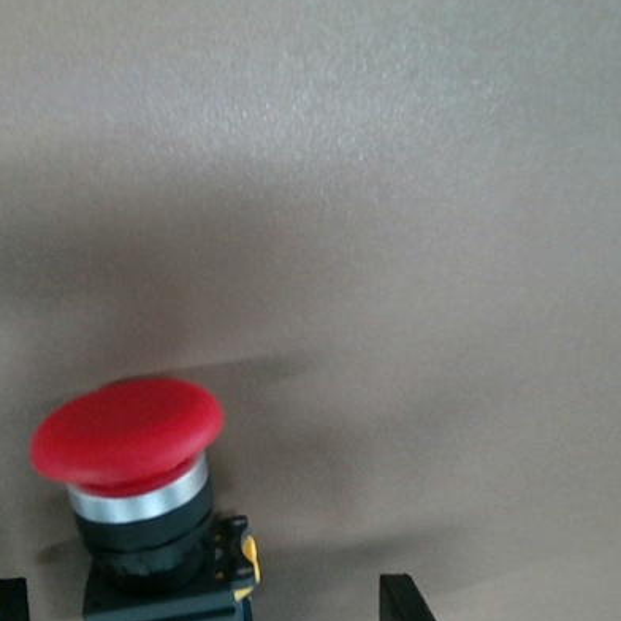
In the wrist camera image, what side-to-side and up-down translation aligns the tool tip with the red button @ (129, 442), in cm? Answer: 1.2 cm left, 4.9 cm up
